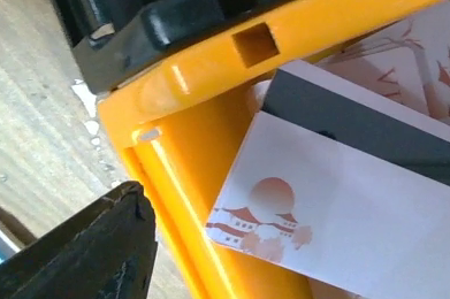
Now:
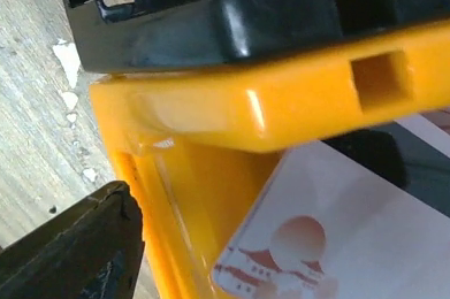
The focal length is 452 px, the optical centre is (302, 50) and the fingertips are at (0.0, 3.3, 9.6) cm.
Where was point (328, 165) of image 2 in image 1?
[282, 132]
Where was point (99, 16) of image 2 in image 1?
[90, 47]
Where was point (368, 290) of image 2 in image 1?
[338, 233]
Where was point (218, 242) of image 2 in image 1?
[207, 206]
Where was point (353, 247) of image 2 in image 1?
[318, 199]
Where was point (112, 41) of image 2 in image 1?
[101, 64]
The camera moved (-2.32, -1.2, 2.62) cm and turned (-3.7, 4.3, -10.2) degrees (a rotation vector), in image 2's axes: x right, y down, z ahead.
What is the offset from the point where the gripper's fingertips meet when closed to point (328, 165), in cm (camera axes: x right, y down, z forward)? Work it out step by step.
In image 1: (282, 132)
Lens distortion: small
Without the rotation = (282, 132) rotated by (3.7, -4.3, 10.2) degrees = (237, 95)
Disparity in x = 237 − 328 = -91 px
Pixels from centre = 237 − 302 = -65 px
Depth = (focal length × move right − pixels from centre × move ahead) / disparity = (452 × (-2.32) − (-65) × 2.62) / (-91) = (-1048.64 − (-170.3)) / (-91) = -878.34 / (-91) = 9.7 cm
Right of the camera = (x − centre x) × depth / focal length = (328 − 302) × 9.7 / 452 = 0.6 cm
Down from the camera = (y − centre y) × depth / focal length = (165 − 50) × 9.7 / 452 = 2.5 cm
Offset = (right, down, depth) − fingertips = (0.6, 2.5, 9.7) − (0.0, 3.3, 9.6) = (0.6, -0.8, 0.1) cm
Between the fingers? yes
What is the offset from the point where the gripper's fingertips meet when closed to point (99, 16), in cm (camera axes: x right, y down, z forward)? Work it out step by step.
In image 1: (90, 47)
Lens distortion: small
Without the rotation = (90, 47) rotated by (3.7, -4.3, 10.2) degrees = (53, -25)
Disparity in x = 53 − 99 = -46 px
Pixels from centre = 53 − 302 = -249 px
Depth = (focal length × move right − pixels from centre × move ahead) / disparity = (452 × (-2.32) − (-249) × 2.62) / (-46) = (-1048.64 − (-652.38)) / (-46) = -396.26 / (-46) = 8.6 cm
Right of the camera = (x − centre x) × depth / focal length = (99 − 302) × 8.6 / 452 = -3.9 cm
Down from the camera = (y − centre y) × depth / focal length = (16 − 50) × 8.6 / 452 = -0.6 cm
Offset = (right, down, depth) − fingertips = (-3.9, -0.6, 8.6) − (0.0, 3.3, 9.6) = (-3.9, -3.9, -1.0) cm
Between the fingers? no
